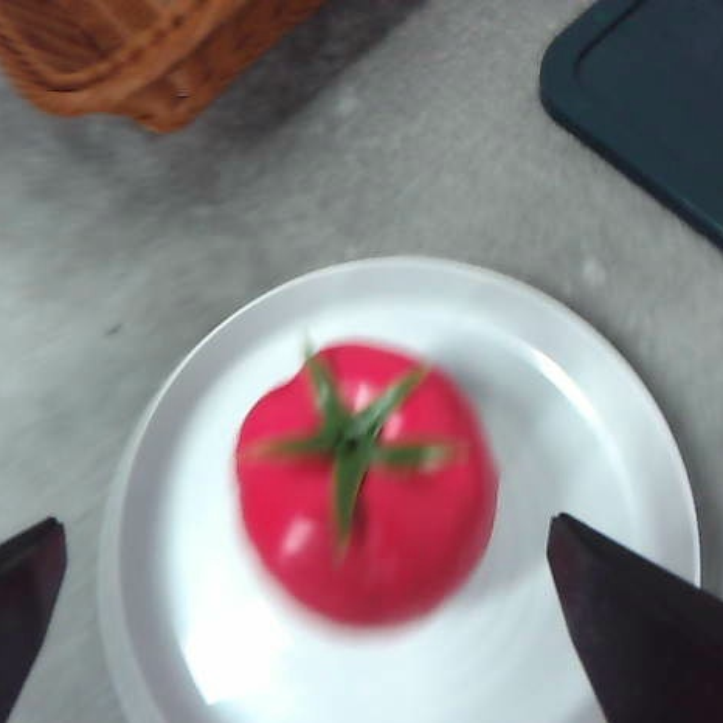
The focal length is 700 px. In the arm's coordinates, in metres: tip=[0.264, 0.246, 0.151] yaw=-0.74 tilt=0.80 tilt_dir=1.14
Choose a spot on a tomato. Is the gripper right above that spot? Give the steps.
Tomato: at (365, 483)
Where the gripper would land: (379, 574)
Error right in the picture ≈ -0.001 m
Error up in the picture ≈ 0.022 m
Picture right, in the arm's axes = (cos(yaw), sin(yaw)) = (cos(-0.74), sin(-0.74)) = (0.738, -0.674)
Picture up, in the arm's axes = (-sin(yaw), cos(yaw)) = (0.674, 0.738)
Move = error right · picture right + error up · picture up = -0.001 · (0.738, -0.674) + 0.022 · (0.674, 0.738) = (0.014, 0.017) m
New position = tip + move = (0.264, 0.246) + (0.014, 0.017) = (0.278, 0.263) m
Length of the move = √(0.014² + 0.017²) = 0.022 m
Lined up (within 0.02 m)? 0.022 ≥ 0.02, so no
